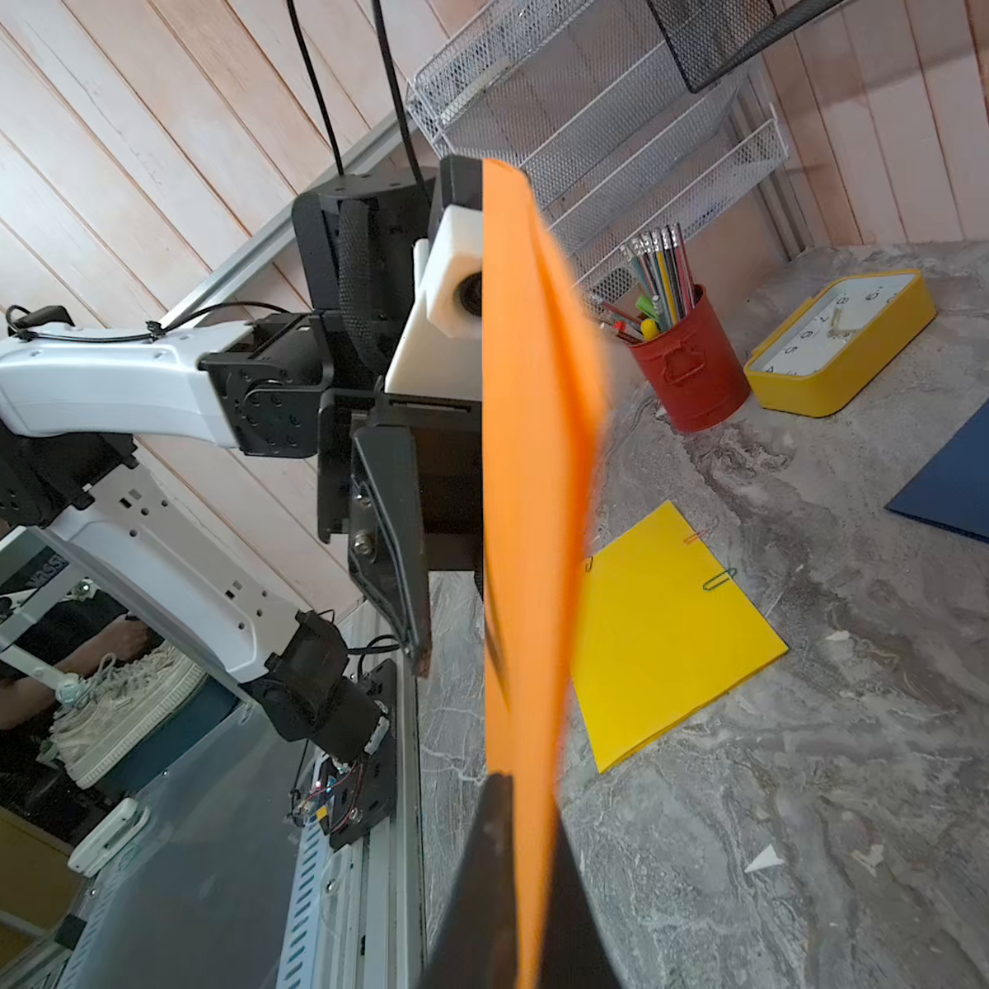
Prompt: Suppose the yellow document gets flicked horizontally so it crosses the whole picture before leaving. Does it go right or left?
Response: left

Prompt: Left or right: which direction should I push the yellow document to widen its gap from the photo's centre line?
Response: right

